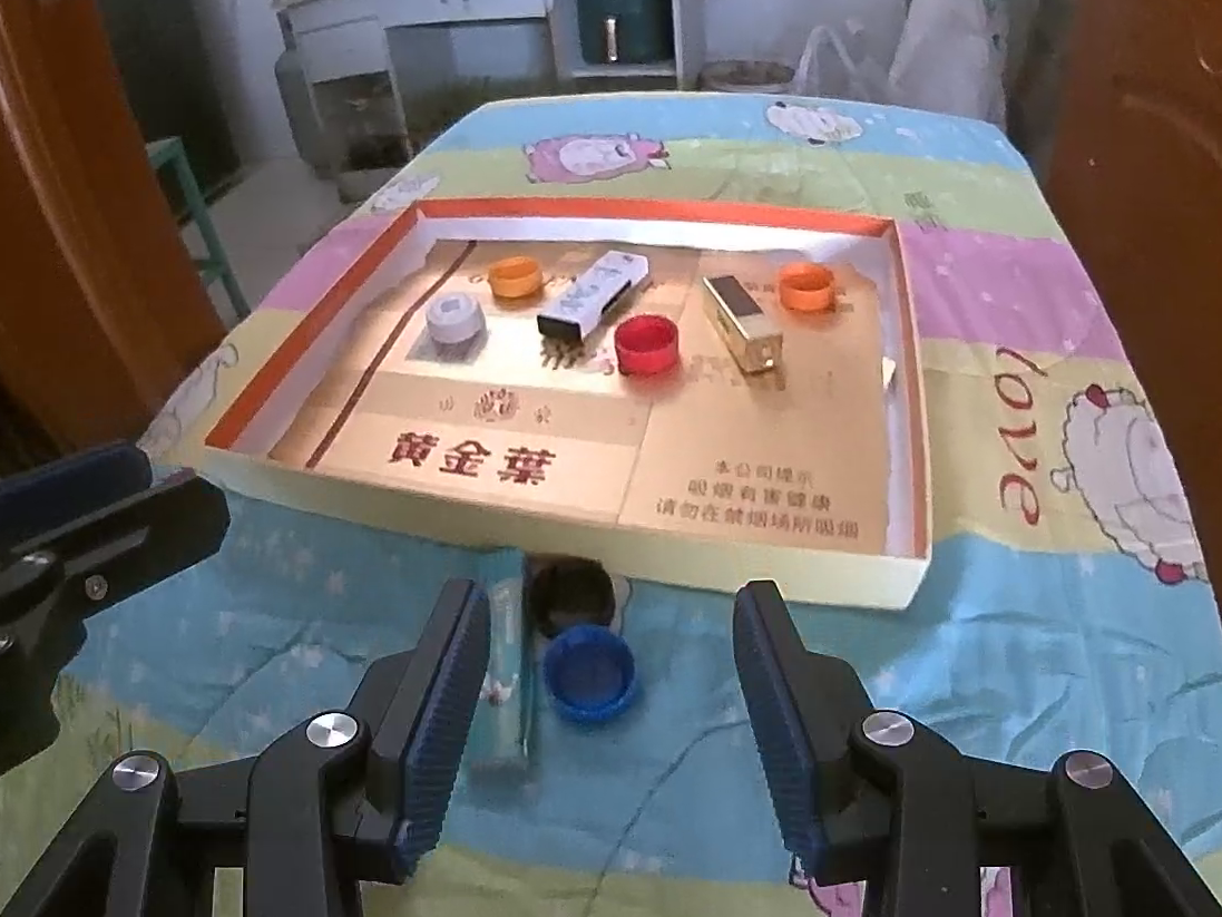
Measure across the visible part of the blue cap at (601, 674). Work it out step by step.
Real size ≈ 3.0 cm
Edge pixels: (543, 674), (635, 674)
Size in the image = 635 - 543 = 92 px
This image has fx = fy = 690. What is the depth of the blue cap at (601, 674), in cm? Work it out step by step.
Depth = focal length * real size / size in the image = 690 * 3.0 / 92 = 22.5 cm
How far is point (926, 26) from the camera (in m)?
1.193
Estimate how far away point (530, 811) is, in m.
0.185
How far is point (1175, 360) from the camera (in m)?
0.566
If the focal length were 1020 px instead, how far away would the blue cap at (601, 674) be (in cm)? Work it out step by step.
Depth = focal length * real size / size in the image = 1020 * 3.0 / 92 = 33.3 cm
